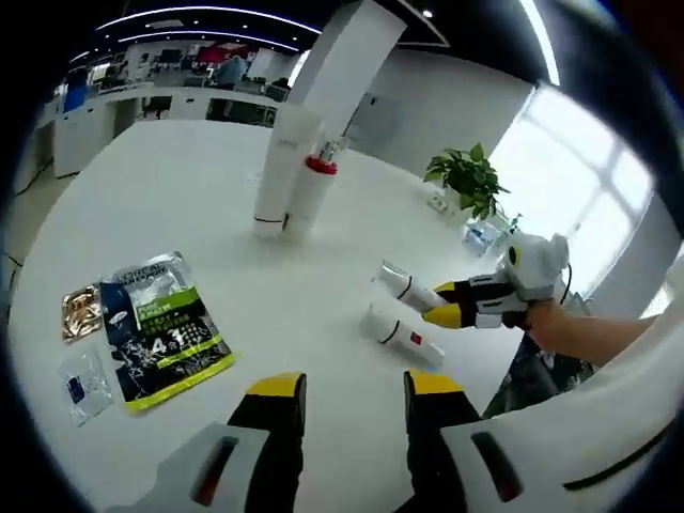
How distant is the surface at (430, 106) from the surface at (297, 279) (cm)?
=> 310 centimetres
How distant is the surface at (279, 175) from the surface at (386, 456) (cm)?
=> 33 centimetres
How distant is the surface at (394, 344) from the surface at (469, 421) (cm)?
=> 22 centimetres
Guess how far the surface at (469, 421) is from the lens. Give it in cm.
=> 6 centimetres
How much distance separates the camera from the surface at (430, 106) (cm)?
=> 224 centimetres
What's the camera's distance to the surface at (297, 279) (cm)?
=> 28 centimetres
